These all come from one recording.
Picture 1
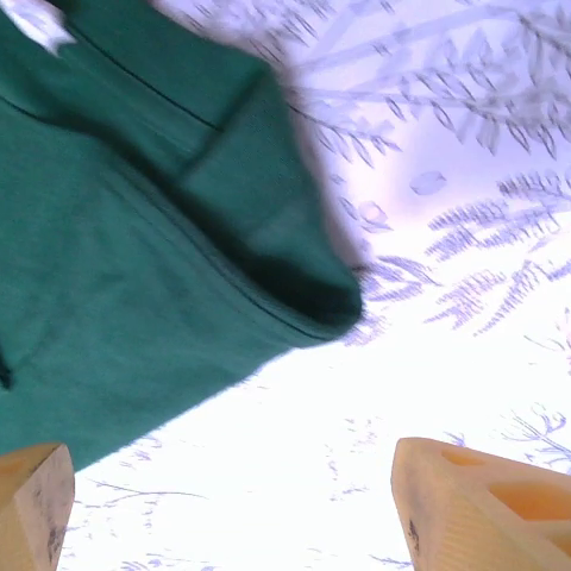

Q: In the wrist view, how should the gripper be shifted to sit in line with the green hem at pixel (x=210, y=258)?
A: left by 0.6 centimetres and up by 1.8 centimetres
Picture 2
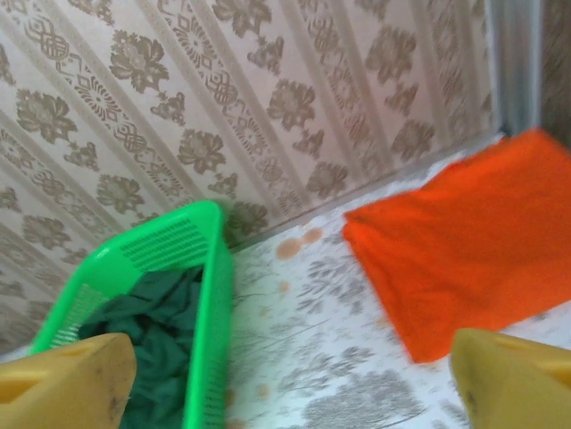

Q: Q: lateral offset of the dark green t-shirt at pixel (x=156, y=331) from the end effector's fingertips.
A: left by 16.9 centimetres
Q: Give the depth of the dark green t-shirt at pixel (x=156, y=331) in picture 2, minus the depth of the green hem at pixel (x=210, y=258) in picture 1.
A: 30.3 centimetres
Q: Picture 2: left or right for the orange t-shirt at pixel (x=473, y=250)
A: right
